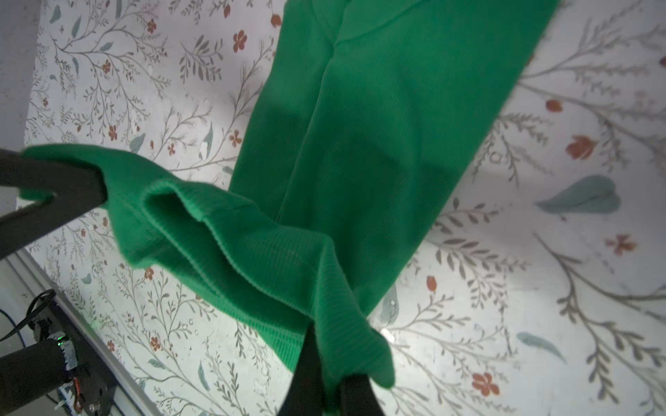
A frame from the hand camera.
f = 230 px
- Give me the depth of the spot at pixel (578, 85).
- approx. 0.122m
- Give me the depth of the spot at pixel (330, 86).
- approx. 0.152m
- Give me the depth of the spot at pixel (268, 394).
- approx. 0.206m
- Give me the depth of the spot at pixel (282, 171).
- approx. 0.179m
